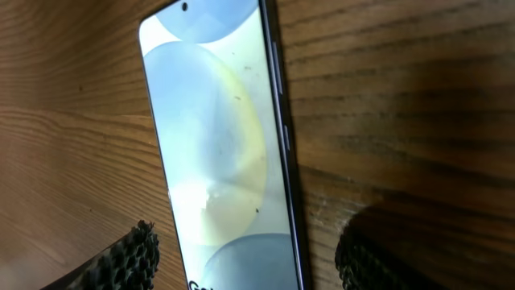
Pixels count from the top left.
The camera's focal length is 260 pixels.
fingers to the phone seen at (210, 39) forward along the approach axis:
0.046 meters
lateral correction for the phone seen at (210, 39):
left
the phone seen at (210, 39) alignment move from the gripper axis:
left 0.019 meters; up 0.065 meters
